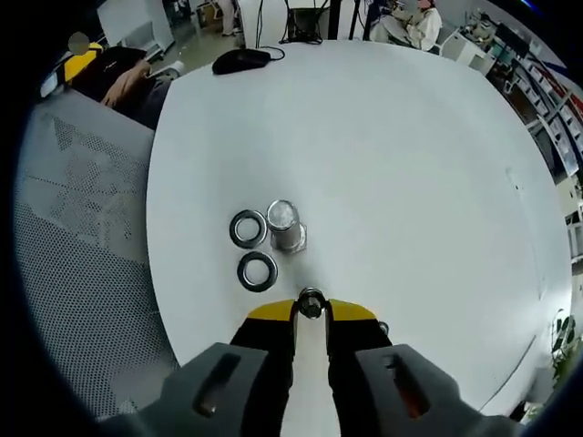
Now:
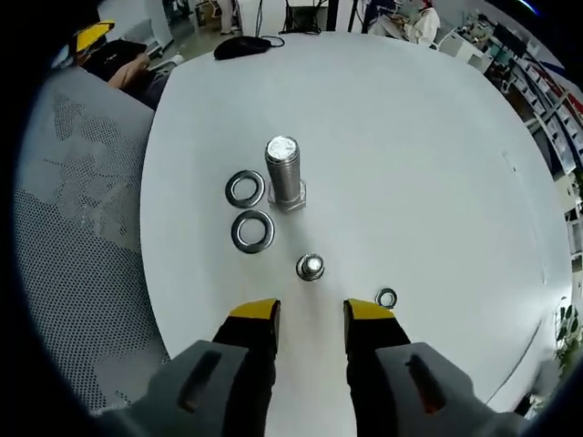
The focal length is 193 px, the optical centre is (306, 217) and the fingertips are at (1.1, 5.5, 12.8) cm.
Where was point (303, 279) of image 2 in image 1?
[304, 314]
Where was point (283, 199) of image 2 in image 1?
[285, 245]
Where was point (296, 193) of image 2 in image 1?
[297, 239]
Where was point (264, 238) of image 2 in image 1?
[268, 279]
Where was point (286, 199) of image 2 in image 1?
[288, 245]
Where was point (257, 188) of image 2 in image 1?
[260, 229]
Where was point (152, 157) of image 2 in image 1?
[155, 183]
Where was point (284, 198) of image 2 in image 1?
[286, 244]
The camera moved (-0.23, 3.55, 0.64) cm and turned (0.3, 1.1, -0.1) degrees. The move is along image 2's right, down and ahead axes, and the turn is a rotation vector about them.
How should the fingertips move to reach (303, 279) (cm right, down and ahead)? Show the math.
Match in image 1: (304, 314)
Lens distortion: too large to triangulate
Depth ≈ 13.8 cm
Right of the camera ≈ -0.2 cm
Down from the camera ≈ 4.6 cm
Offset = (right, down, depth) − fingertips = (-0.2, 4.6, 13.8) − (1.1, 5.5, 12.8) = (-1.3, -0.9, 1.0) cm
Is that point where the fingertips would close? maybe
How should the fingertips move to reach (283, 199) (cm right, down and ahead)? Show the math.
Match in image 1: (285, 245)
Lens distortion: small
With the camera's turn undone = (285, 245) rotated by (-0.3, -1.1, 0.1) degrees = (281, 246)
Parallax in y = 246 − 199 = 47 px
Pixels from centre = 246 − 217 = 29 px
Depth = (focal length × move down − pixels from centre × move ahead) ÷ parallax = (193 × 3.55 − 29 × 0.64) ÷ 47 = (685.15 − 18.56) ÷ 47 = 666.59 ÷ 47 = 14.2 cm
Right of the camera = (x − centre x) × depth ÷ focal length = (283 − 306) × 14.2 ÷ 193 = -1.7 cm
Down from the camera = (y − centre y) × depth ÷ focal length = (199 − 217) × 14.2 ÷ 193 = -1.3 cm
Offset = (right, down, depth) − fingertips = (-1.7, -1.3, 14.2) − (1.1, 5.5, 12.8) = (-2.8, -6.8, 1.4) cm
Is that point where the fingertips would close? no
